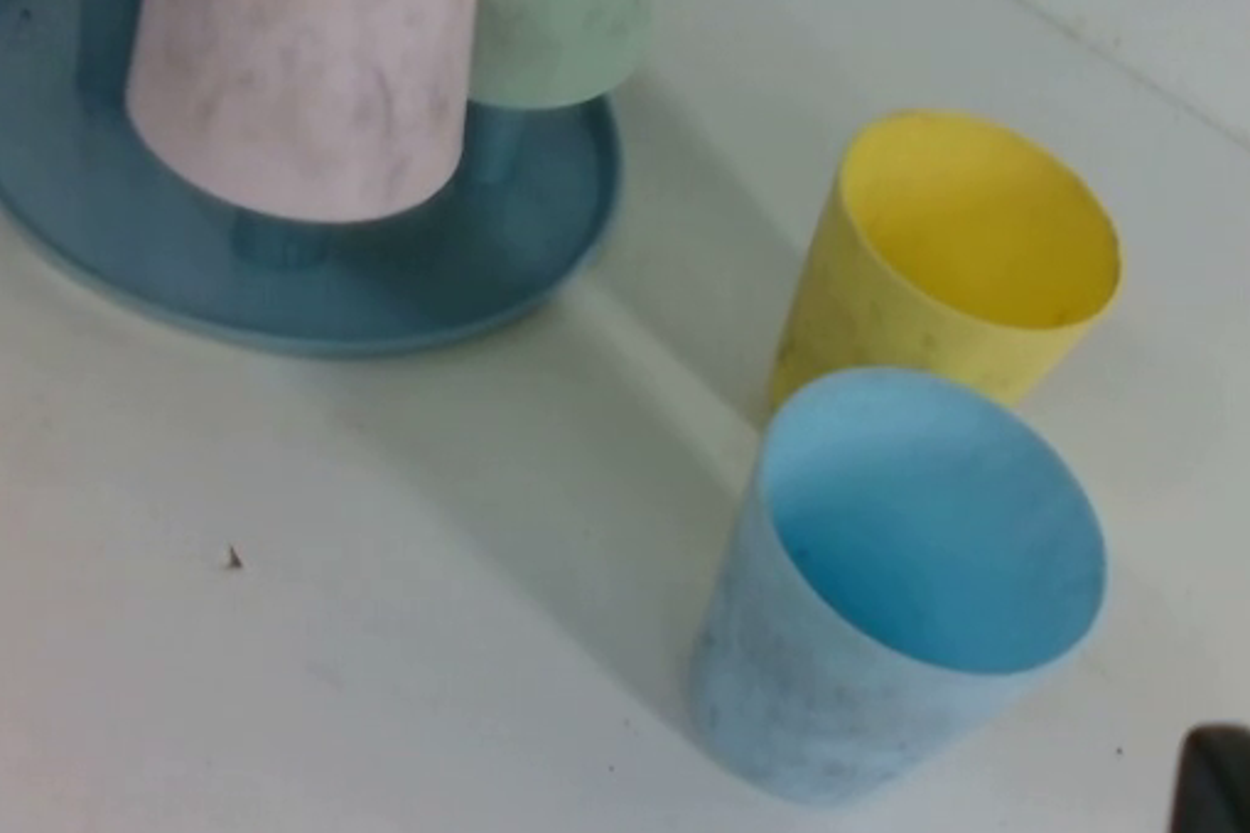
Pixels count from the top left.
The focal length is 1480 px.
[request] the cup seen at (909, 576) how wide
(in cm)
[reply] approximately 7.0 centimeters
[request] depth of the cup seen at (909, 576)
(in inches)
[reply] approximately 13.9 inches
